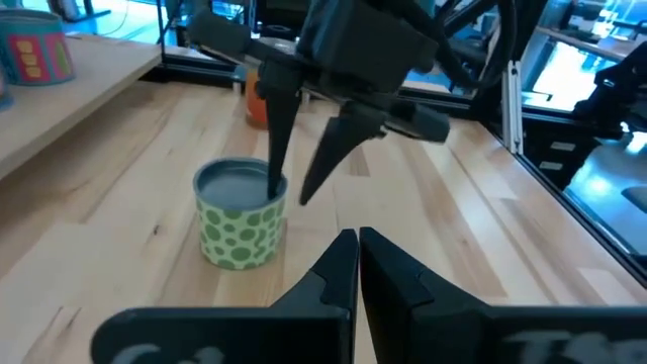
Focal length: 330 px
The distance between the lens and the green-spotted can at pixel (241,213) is 8.2 in.
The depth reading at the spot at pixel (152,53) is 18.0 in.
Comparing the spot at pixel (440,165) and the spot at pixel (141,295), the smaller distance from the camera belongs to the spot at pixel (141,295).
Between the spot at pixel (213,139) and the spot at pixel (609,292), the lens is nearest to the spot at pixel (609,292).
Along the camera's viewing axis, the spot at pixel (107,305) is 7.9 in out.
